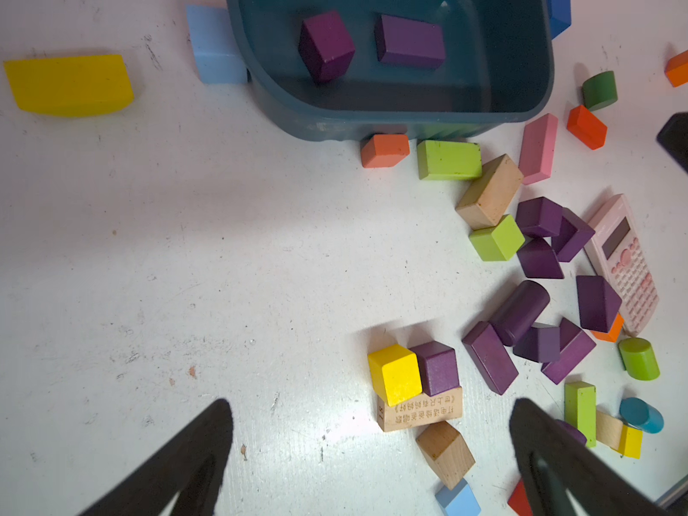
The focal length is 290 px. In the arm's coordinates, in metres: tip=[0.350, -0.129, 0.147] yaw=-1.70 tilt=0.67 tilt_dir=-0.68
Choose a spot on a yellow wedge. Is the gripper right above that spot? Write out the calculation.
Yellow wedge: at (69, 85)
Spot straight below the gripper: (303, 341)
Error right in the picture ≈ -0.136 m
Error up in the picture ≈ 0.146 m
Picture right, in the arm's axes = (cos(yaw), sin(yaw)) = (cos(-1.70), sin(-1.70)) = (-0.129, -0.992)
Picture up, in the arm's axes = (-sin(yaw), cos(yaw)) = (0.992, -0.129)
Move = error right · picture right + error up · picture up = -0.136 · (-0.129, -0.992) + 0.146 · (0.992, -0.129) = (0.162, 0.116) m
New position = tip + move = (0.350, -0.129) + (0.162, 0.116) = (0.512, -0.013) m
Distance to move = √(0.162² + 0.116²) = 0.199 m
Lined up (within 0.02 m)? 0.199 ≥ 0.02, so no
